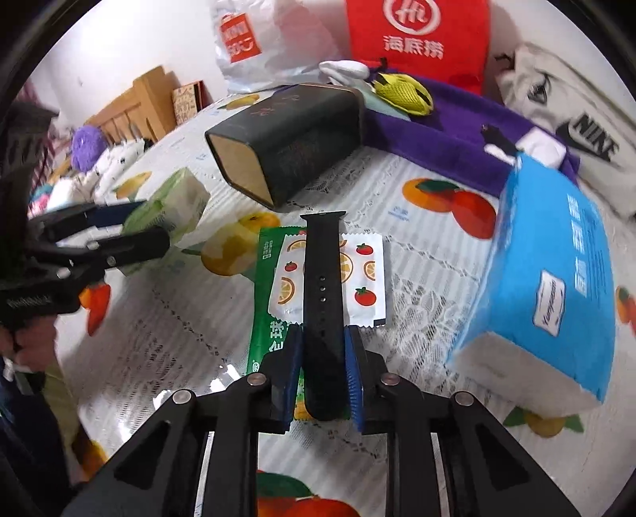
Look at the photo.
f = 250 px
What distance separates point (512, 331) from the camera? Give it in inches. About 2.6 inches
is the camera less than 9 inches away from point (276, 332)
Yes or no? Yes
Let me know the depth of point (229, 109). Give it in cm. About 34.1 centimeters
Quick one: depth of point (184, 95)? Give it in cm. About 58.2 centimeters
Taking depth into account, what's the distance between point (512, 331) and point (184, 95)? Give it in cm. About 97.7 centimeters
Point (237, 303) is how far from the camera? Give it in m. About 0.145 meters
